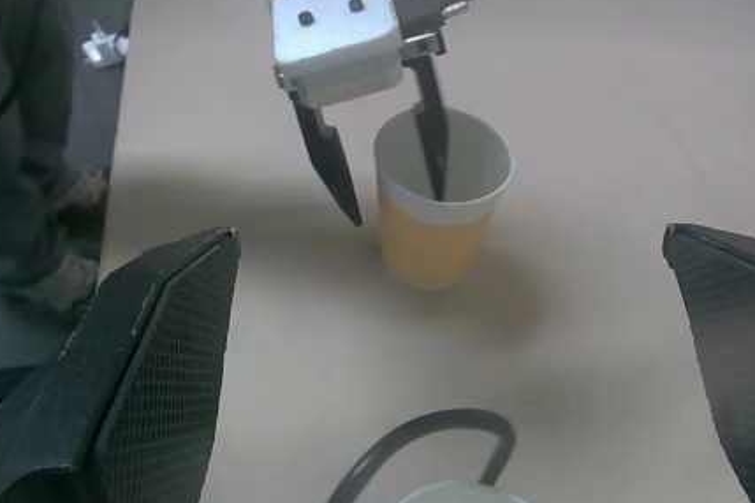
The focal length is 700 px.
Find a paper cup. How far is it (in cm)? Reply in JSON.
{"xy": [433, 238], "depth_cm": 35.0}
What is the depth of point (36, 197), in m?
0.999
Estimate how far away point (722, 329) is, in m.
0.086
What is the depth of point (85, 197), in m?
1.150
